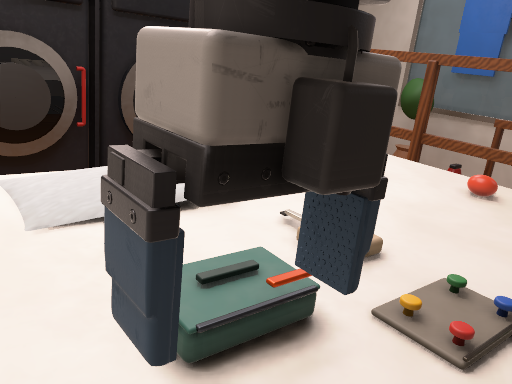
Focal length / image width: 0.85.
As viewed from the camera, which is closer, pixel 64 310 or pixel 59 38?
pixel 64 310

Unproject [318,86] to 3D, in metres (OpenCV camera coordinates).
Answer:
(0.019, -0.033, 0.136)

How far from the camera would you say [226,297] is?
570 millimetres

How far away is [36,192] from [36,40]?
1798 millimetres

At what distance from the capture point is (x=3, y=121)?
2378 mm

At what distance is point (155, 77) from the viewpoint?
0.495ft

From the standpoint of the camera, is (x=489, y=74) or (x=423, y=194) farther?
(x=489, y=74)

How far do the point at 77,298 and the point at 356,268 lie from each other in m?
0.525

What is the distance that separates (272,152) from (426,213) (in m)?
1.146

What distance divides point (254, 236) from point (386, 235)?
31.5cm

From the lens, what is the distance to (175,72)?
140 millimetres

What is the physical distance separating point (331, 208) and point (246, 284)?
0.407 metres

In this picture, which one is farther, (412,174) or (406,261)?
(412,174)

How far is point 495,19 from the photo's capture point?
4602 mm

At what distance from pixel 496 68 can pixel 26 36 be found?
9.629 ft

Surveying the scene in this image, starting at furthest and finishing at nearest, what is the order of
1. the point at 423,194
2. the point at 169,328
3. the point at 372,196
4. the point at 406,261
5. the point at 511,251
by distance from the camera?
the point at 423,194
the point at 511,251
the point at 406,261
the point at 372,196
the point at 169,328

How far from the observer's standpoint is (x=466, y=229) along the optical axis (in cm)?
110.7

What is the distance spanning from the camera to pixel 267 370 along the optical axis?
52.8 centimetres

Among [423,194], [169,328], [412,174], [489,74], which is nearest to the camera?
[169,328]

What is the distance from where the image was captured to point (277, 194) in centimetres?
15.8

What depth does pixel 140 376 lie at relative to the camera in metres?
0.495

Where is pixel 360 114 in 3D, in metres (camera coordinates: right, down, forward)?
(0.033, -0.025, 0.139)

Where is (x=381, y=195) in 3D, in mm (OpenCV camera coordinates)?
(60, 2, 210)
